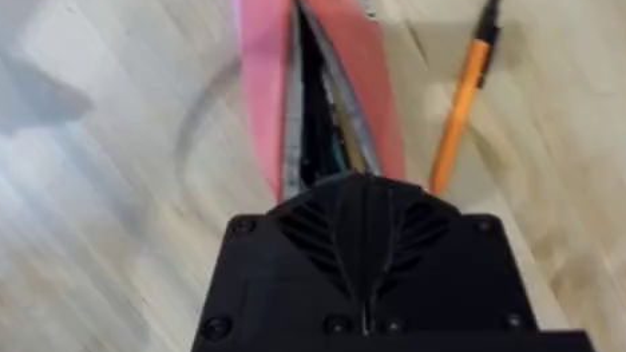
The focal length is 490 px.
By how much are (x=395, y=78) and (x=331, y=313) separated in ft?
0.786

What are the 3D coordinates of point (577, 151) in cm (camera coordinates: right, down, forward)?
(19.6, -1.8, 34.7)

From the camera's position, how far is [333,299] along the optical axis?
0.129 m

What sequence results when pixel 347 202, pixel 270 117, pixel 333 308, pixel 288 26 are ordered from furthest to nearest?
1. pixel 270 117
2. pixel 288 26
3. pixel 347 202
4. pixel 333 308

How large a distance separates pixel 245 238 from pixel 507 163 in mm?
258

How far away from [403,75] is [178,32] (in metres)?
0.153

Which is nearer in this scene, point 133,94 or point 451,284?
point 451,284

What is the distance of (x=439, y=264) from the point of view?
0.138 meters

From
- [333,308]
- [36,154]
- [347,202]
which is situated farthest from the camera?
[36,154]

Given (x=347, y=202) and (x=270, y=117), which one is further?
(x=270, y=117)

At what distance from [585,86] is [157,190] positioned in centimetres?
31.6

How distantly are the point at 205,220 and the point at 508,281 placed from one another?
0.893ft

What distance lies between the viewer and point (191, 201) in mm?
364

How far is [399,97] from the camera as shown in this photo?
33.8cm

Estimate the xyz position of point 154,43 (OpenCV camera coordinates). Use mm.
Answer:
(-105, -88, 334)

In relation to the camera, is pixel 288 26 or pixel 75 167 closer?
pixel 288 26

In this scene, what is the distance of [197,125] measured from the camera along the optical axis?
34.8cm

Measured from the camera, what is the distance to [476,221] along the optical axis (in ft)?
0.502

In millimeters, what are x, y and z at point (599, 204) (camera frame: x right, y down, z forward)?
(220, 22, 357)

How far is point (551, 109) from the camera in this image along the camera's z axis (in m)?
0.339

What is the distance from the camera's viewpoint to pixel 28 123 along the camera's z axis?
13.81 inches

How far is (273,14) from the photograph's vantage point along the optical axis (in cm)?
24.9

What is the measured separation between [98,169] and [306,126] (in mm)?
185
